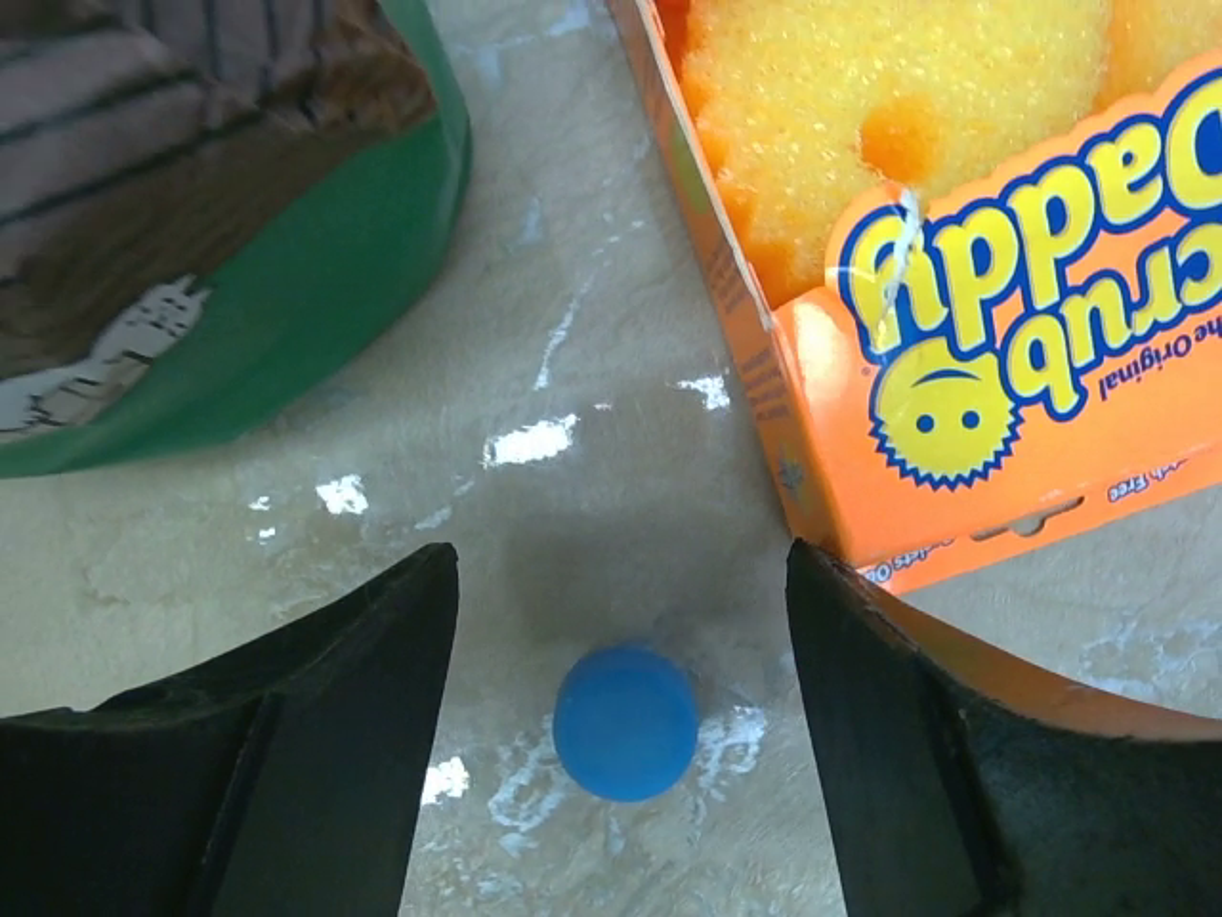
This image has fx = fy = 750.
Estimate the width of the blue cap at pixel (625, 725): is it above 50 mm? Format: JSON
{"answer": false}
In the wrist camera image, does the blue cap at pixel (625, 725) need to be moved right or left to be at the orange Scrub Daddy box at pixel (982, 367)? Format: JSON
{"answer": "right"}
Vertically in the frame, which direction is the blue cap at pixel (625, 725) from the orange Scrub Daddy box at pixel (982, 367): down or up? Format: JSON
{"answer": "down"}
